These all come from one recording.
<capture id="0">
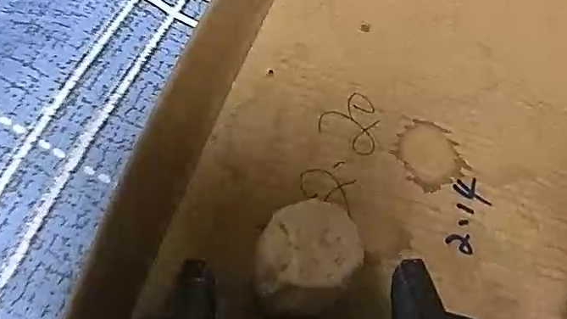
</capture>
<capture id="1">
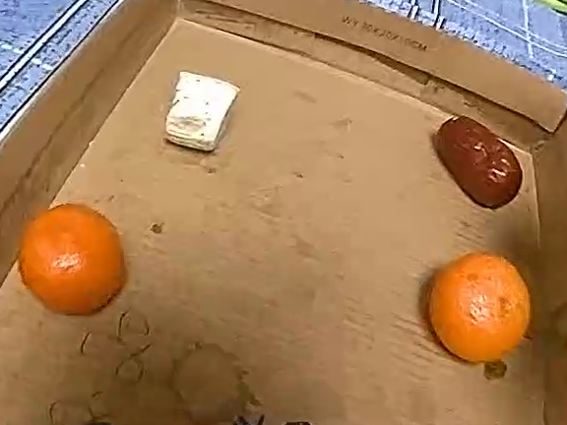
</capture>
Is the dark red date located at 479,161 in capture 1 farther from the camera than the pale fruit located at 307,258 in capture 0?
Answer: yes
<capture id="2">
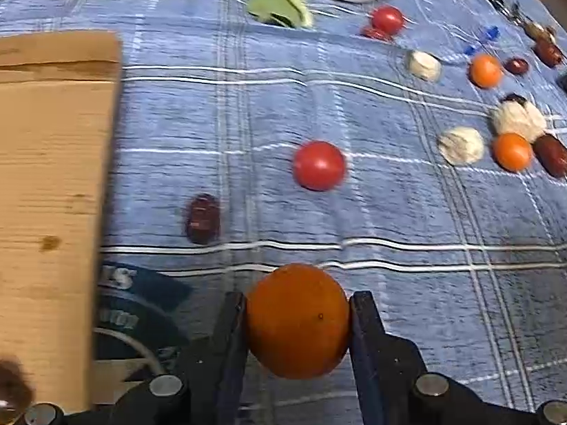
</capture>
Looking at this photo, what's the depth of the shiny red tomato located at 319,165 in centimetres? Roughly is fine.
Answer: approx. 24 cm
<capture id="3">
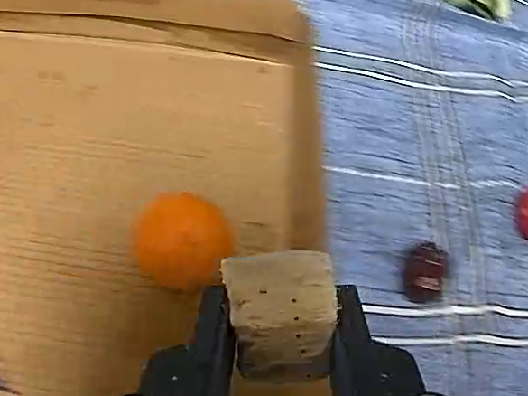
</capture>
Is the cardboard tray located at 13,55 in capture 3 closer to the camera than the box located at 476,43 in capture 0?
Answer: no
